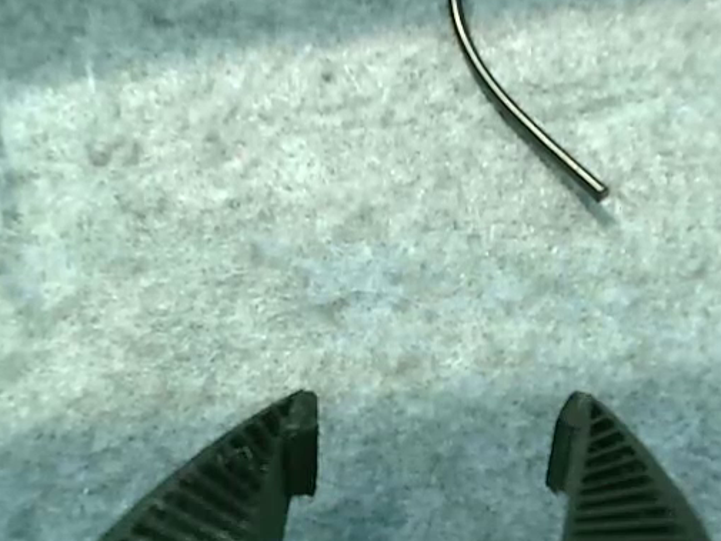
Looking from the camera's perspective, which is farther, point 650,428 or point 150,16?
point 150,16

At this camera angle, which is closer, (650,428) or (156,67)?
(650,428)

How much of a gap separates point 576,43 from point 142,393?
0.420 ft

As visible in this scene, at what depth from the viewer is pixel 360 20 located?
0.519 feet

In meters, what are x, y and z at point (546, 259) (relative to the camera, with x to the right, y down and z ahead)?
(0.041, -0.003, 0.143)

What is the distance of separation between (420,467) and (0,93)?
13.2 centimetres

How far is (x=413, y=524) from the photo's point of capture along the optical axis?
13.2 centimetres

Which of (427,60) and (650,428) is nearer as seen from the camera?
(650,428)

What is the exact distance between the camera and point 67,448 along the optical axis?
0.452 ft

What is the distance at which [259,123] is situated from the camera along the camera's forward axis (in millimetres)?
153

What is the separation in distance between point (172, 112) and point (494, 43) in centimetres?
7.8

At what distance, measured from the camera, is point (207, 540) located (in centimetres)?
8.7

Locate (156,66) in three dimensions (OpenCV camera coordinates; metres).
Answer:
(-0.049, -0.049, 0.157)

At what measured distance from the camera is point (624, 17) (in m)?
0.155

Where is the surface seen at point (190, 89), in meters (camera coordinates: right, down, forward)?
(-0.040, -0.043, 0.155)

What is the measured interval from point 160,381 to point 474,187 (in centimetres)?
8.2

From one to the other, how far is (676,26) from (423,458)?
0.385 ft

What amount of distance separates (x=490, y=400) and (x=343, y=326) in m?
0.035

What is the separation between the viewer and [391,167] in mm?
149

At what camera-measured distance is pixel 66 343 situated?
5.62 inches

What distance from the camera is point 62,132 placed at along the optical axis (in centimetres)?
15.4
